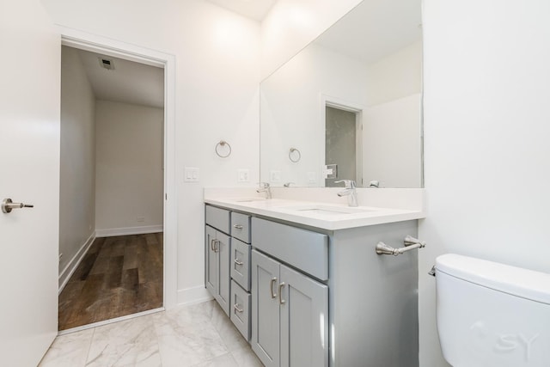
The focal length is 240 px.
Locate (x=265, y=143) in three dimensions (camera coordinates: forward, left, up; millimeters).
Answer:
(2158, 81, 363)

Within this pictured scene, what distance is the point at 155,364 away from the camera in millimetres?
1244

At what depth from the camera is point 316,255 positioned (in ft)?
2.65

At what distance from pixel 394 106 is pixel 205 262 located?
5.57ft

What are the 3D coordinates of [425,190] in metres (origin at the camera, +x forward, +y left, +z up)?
(1.04, -0.65, -0.03)

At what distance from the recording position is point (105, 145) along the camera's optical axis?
4.18 meters

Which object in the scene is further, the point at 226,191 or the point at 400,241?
the point at 226,191

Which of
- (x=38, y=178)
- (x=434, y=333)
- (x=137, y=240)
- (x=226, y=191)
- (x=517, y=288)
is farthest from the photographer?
(x=137, y=240)

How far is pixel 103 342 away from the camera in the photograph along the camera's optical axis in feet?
4.65

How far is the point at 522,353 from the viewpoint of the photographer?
62cm

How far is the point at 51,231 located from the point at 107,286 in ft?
3.44

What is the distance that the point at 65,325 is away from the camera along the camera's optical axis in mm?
1574

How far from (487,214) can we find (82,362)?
2.00m

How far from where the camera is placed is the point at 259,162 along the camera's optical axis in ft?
7.25

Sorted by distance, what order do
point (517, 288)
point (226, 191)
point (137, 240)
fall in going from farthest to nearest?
point (137, 240), point (226, 191), point (517, 288)

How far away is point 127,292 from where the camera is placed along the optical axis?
205cm

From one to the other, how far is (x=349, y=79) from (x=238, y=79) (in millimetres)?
1087

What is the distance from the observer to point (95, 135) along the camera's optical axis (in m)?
4.09

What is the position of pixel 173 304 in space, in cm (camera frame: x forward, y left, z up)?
(181, 77, -91)

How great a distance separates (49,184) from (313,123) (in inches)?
64.6

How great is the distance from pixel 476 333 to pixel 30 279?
5.94 feet

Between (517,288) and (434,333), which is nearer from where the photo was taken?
(517,288)
